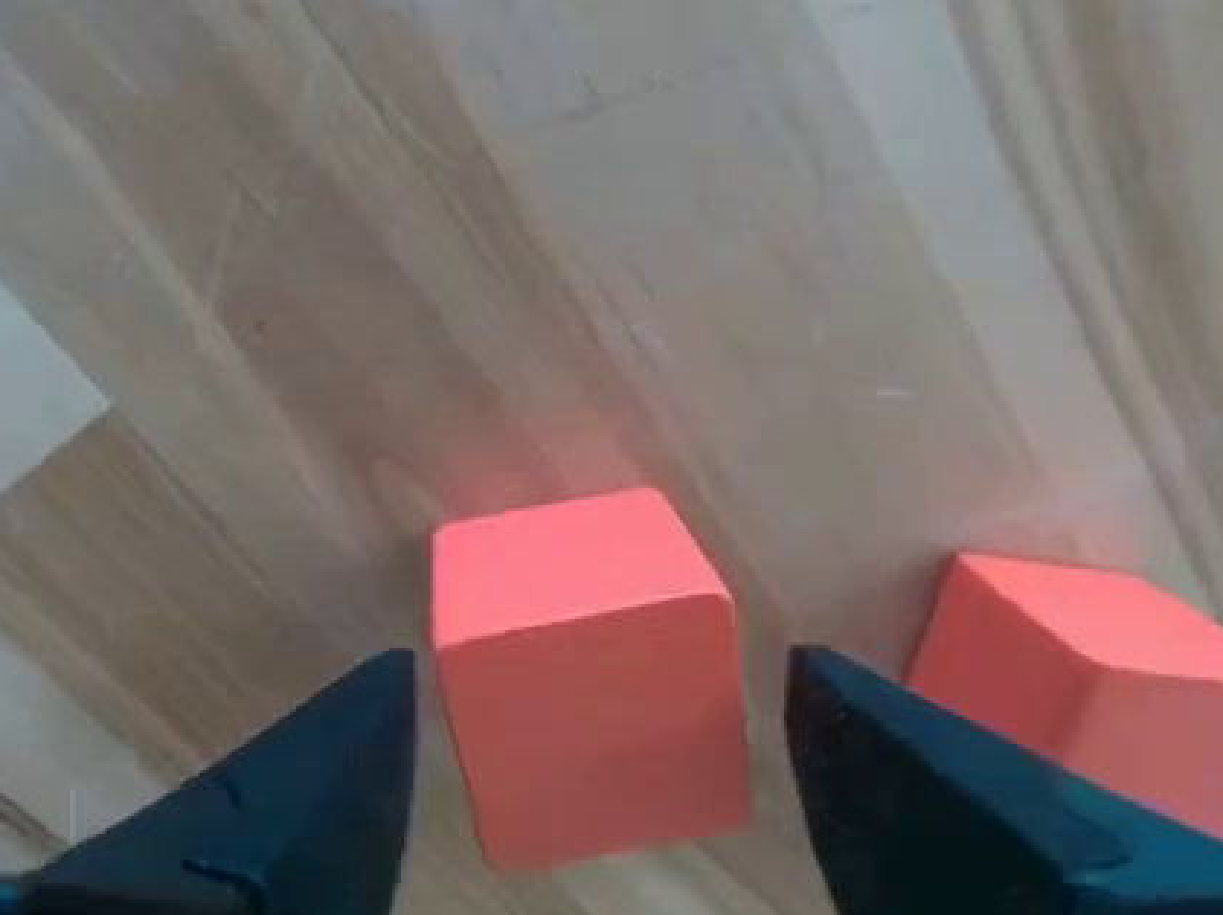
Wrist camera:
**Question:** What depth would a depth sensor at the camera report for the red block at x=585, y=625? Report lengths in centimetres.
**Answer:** 9.2 cm

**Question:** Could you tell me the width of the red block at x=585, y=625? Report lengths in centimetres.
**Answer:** 3.0 cm

